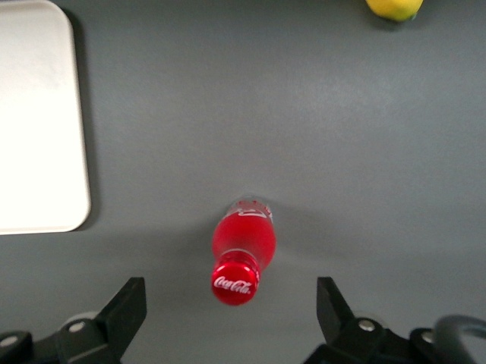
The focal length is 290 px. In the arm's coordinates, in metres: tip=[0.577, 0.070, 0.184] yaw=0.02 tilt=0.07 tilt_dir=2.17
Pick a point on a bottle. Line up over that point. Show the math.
Bottle: at (244, 238)
Where the gripper would land: (228, 280)
Gap right in the image ~ 0.006 m
Gap up in the image ~ 0.011 m
Image right, in the arm's axes = (cos(yaw), sin(yaw)) = (cos(0.02), sin(0.02)) = (1.000, 0.020)
Image up, in the arm's axes = (-sin(yaw), cos(yaw)) = (-0.020, 1.000)
Move = gap right * image right + gap up * image up = 0.006 * (1.000, 0.020) + 0.011 * (-0.020, 1.000) = (0.006, 0.011) m
Goal = tip + move = (0.577, 0.070) + (0.006, 0.011) = (0.583, 0.081) m
Distance to move = sqrt(0.006**2 + 0.011**2) = 0.013 m
Already lined up (within 0.02 m)? 0.013 < 0.02, so yes
